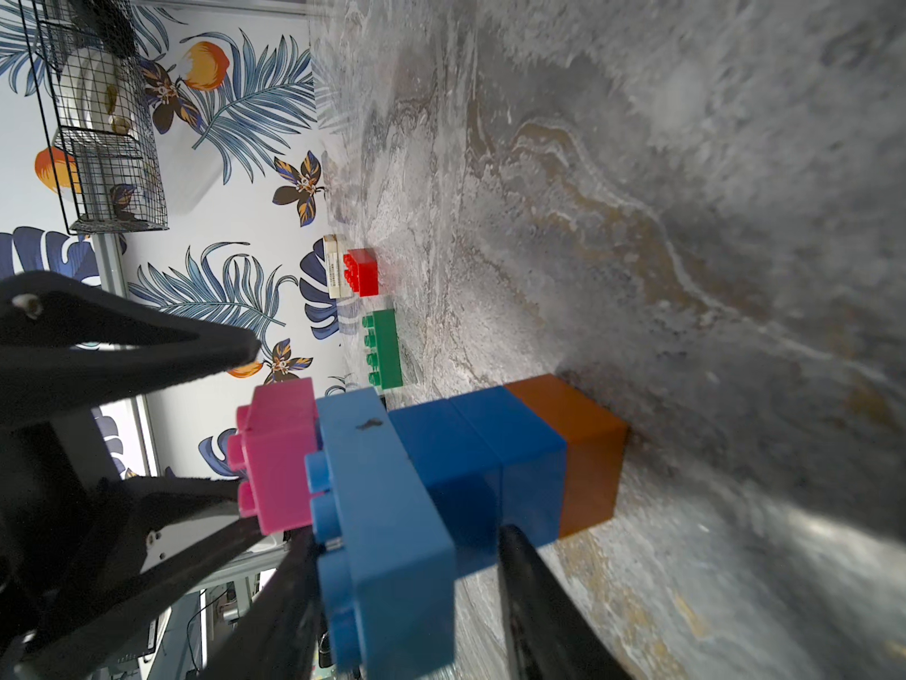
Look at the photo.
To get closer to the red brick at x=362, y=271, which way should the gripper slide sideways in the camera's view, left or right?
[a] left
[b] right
[a]
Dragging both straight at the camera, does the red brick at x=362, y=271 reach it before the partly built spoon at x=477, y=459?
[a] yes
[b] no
[b]
